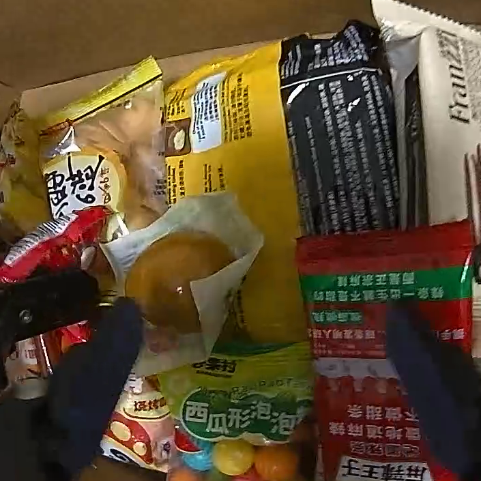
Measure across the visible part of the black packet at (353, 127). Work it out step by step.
Actual size ≈ 4.3 cm
Opposite edges: (287, 137), (395, 121)
Size in the image = sqrt((395 - 287)^2 + (137 - 121)^2) = 109 px
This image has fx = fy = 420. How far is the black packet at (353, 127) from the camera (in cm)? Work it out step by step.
Distance from the camera = focal length * actual size / size in the image = 420 * 4.3 / 109 = 16.6 cm
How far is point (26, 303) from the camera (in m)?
0.128
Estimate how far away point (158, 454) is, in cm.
16.6
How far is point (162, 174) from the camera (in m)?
0.199
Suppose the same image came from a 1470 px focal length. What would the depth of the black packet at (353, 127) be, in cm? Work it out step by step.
Distance from the camera = focal length * actual size / size in the image = 1470 * 4.3 / 109 = 58.0 cm
